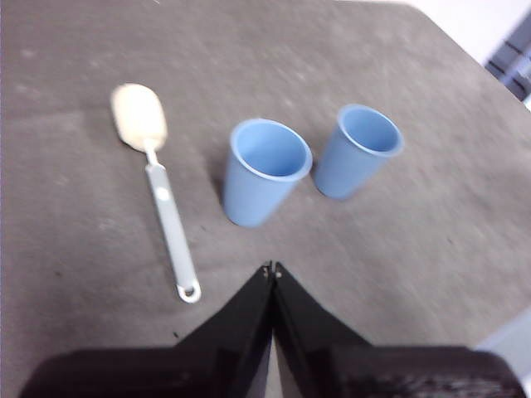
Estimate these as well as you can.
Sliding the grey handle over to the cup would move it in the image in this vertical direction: up.
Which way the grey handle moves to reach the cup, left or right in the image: right.
